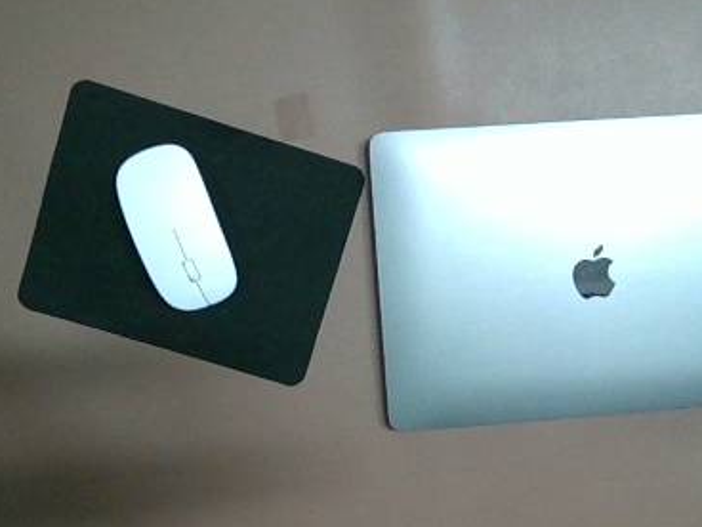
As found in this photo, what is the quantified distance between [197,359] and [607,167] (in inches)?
12.54

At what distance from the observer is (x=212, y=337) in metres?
0.526

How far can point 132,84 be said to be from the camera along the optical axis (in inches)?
20.30

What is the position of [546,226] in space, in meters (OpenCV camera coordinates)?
(0.137, -0.026, 0.516)

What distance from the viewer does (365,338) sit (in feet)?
1.728

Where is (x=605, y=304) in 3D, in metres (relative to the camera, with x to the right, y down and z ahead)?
(0.183, 0.029, 0.519)

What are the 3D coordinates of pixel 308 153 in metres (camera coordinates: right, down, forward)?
(-0.029, -0.074, 0.518)

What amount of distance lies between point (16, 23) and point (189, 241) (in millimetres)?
184

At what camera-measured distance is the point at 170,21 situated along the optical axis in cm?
51.3

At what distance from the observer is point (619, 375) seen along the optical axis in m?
0.523

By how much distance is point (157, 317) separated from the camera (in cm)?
52.5

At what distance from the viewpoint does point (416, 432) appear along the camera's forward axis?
53.1cm

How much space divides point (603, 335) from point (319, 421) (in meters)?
0.214

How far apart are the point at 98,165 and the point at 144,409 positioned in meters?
0.172

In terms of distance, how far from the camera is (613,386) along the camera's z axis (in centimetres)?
52.4

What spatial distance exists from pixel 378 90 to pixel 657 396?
29.7cm

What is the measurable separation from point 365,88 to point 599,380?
0.872 ft

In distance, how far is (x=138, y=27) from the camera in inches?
20.21
